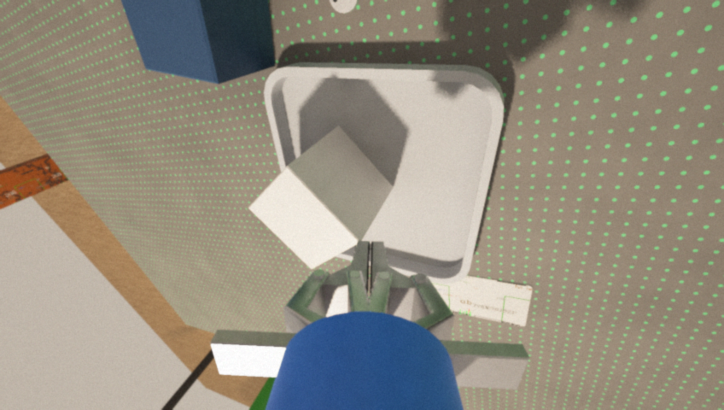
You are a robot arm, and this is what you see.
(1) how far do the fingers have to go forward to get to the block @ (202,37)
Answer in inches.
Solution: 2.2 inches
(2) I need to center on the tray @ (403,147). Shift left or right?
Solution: right
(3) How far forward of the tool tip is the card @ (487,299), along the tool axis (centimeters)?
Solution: 8.2 centimeters
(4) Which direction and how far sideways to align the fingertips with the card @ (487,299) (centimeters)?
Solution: right: 10.8 centimeters
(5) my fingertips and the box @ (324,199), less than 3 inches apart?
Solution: yes
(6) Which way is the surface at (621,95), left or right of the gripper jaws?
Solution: right
